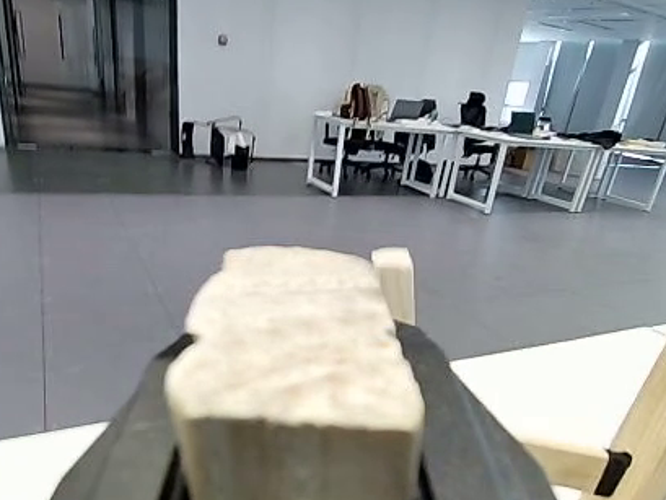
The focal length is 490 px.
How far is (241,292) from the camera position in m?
0.07

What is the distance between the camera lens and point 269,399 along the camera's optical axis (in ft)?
0.17

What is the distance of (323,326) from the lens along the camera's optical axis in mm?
67

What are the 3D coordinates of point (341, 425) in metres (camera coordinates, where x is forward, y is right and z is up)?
(0.051, 0.001, -0.019)

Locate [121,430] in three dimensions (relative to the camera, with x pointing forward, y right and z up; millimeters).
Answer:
(62, -28, -24)

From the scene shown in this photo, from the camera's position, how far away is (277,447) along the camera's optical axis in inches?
2.03

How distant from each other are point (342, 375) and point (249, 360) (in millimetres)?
11

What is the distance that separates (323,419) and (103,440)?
3.1 centimetres

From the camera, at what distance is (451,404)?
66mm

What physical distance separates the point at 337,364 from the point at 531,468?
0.03m

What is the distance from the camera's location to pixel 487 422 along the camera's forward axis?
2.50 inches

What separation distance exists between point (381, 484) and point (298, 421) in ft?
0.04

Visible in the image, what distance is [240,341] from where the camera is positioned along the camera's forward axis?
63 mm

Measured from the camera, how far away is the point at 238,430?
0.05 metres

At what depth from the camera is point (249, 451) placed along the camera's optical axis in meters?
0.05

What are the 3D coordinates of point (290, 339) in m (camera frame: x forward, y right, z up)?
(0.064, -0.006, -0.012)
